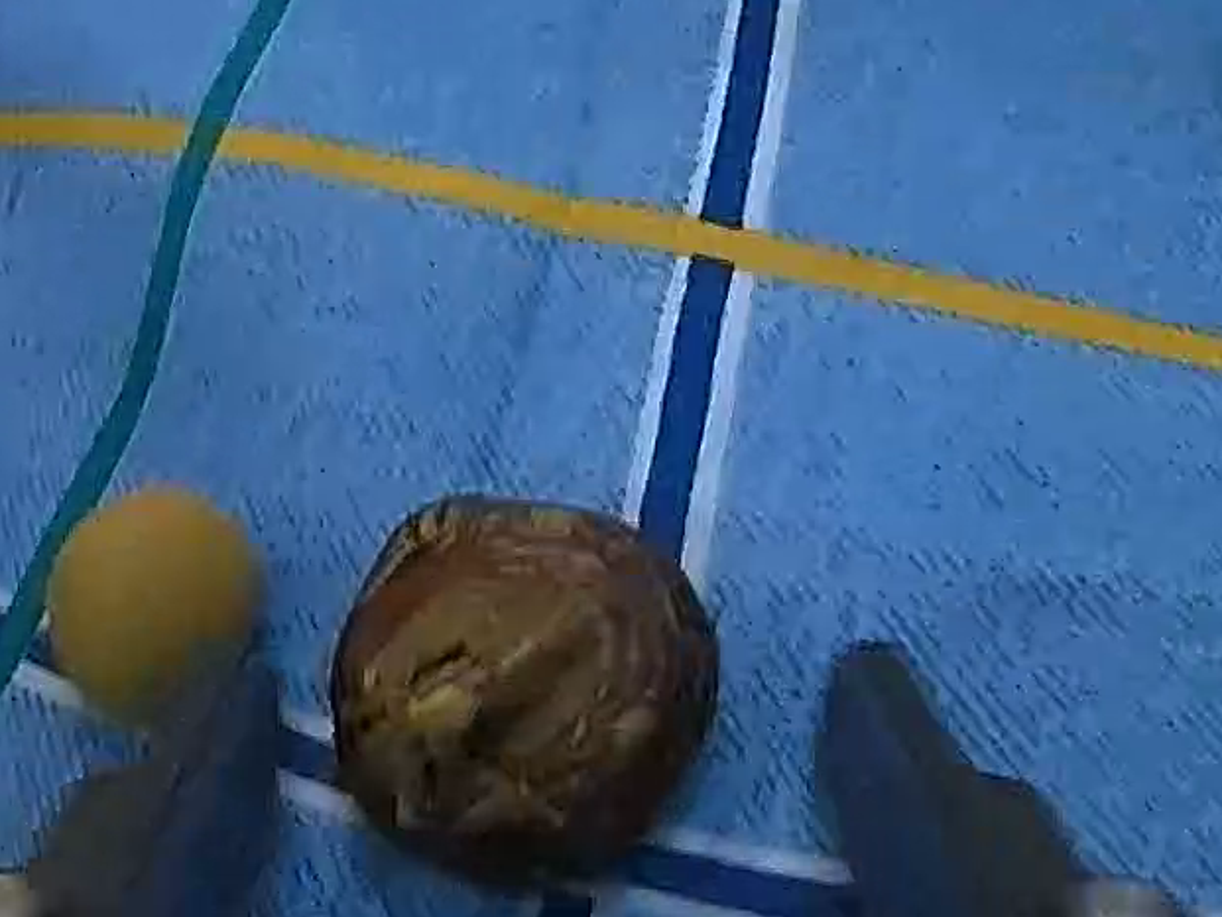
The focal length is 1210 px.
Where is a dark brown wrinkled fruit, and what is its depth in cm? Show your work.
Position in the image: (526, 666)
Endpoints: (447, 866), (595, 514)
Span in the image = sqrt((595 - 447)^2 + (866 - 514)^2) = 382 px
Real span ≈ 3.8 cm
Distance from the camera = focal length * real span / span in the image = 1210 * 3.8 / 382 = 12.0 cm
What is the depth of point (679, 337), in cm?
15.2
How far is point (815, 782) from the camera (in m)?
0.117
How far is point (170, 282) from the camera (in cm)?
16.9
